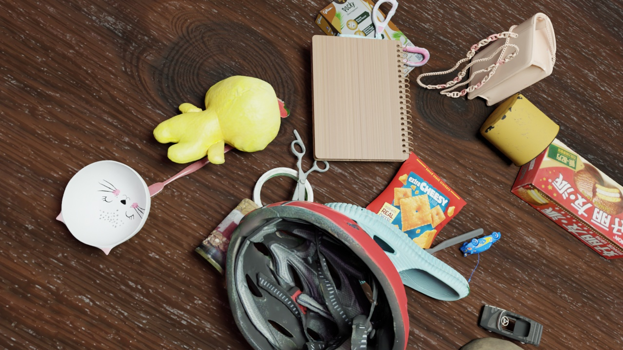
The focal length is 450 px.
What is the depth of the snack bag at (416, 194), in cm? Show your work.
Opposite edges: (392, 179), (447, 223)
Actual span ≈ 11.8 cm
Span in the image = sqrt((447 - 392)^2 + (223 - 179)^2) = 70 px
Depth = focal length * actual span / span in the image = 450 * 11.8 / 70 = 75.9 cm
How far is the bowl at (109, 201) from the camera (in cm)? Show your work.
Opposite edges: (125, 164), (85, 243)
Actual span ≈ 12.2 cm
Span in the image = sqrt((125 - 85)^2 + (243 - 164)^2) = 89 px
Depth = focal length * actual span / span in the image = 450 * 12.2 / 89 = 61.7 cm
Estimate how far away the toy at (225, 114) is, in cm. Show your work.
Opposite edges: (168, 157), (275, 92)
Actual span ≈ 19.1 cm
Span in the image = sqrt((275 - 168)^2 + (157 - 92)^2) = 125 px
Depth = focal length * actual span / span in the image = 450 * 19.1 / 125 = 68.8 cm
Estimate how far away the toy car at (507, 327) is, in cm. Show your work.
Opposite edges: (481, 314), (541, 336)
Actual span ≈ 10.3 cm
Span in the image = sqrt((541 - 481)^2 + (336 - 314)^2) = 64 px
Depth = focal length * actual span / span in the image = 450 * 10.3 / 64 = 72.4 cm
